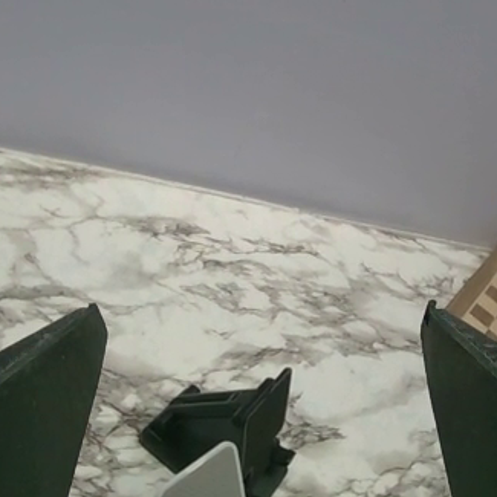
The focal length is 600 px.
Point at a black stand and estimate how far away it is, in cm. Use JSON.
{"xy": [246, 418], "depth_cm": 40.8}
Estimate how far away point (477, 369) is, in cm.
10.7
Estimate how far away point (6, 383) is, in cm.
9.9
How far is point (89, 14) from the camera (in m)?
0.588
